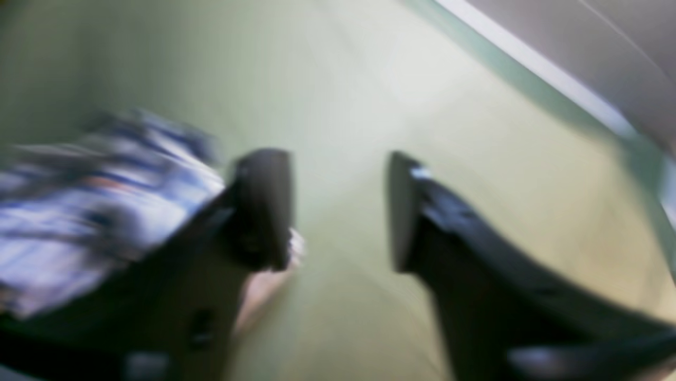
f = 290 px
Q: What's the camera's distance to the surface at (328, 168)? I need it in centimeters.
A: The surface at (328, 168) sits about 32.9 cm away.
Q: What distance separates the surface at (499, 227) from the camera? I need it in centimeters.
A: Roughly 34.5 cm.
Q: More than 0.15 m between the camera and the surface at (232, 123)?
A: Yes
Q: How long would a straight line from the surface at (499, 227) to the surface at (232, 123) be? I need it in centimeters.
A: Looks like 33.5 cm.
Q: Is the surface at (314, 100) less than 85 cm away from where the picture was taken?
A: Yes
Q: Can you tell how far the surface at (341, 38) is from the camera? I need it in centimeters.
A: Close to 42.8 cm.
